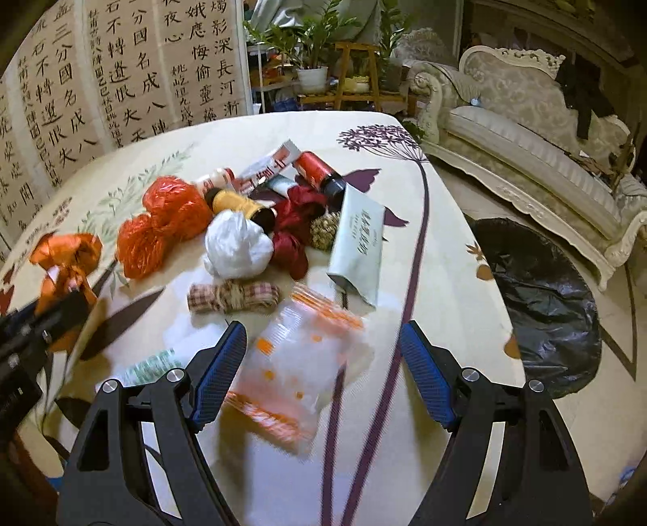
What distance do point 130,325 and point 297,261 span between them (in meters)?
0.123

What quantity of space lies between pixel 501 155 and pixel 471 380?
1.480 metres

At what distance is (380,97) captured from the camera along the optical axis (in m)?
1.033

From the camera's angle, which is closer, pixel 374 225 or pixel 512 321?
pixel 374 225

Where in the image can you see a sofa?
[525,134]

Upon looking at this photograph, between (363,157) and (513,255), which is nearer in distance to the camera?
(363,157)

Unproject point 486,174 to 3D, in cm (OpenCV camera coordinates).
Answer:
(96.7, -51.6, 119.6)

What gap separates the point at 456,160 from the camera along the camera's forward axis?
1304 millimetres

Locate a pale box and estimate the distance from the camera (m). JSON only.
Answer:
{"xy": [358, 247], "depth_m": 0.145}

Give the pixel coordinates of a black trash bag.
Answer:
(542, 299)

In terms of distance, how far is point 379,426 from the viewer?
9.4cm

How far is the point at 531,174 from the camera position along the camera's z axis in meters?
0.947

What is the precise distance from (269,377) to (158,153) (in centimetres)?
39.0

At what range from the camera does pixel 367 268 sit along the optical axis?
0.142 metres

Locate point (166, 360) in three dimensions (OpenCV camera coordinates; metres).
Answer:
(-0.082, 0.052, 0.103)

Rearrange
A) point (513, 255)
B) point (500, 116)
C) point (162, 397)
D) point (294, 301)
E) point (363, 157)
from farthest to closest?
point (500, 116) > point (513, 255) > point (363, 157) > point (294, 301) > point (162, 397)

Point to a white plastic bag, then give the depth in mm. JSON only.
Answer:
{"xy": [237, 247], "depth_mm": 118}

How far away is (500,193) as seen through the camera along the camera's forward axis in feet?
3.869

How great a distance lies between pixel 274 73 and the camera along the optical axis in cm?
103.0

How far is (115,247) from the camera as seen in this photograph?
0.570 ft

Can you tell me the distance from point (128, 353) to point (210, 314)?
0.065m

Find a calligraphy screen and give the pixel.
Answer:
(121, 73)
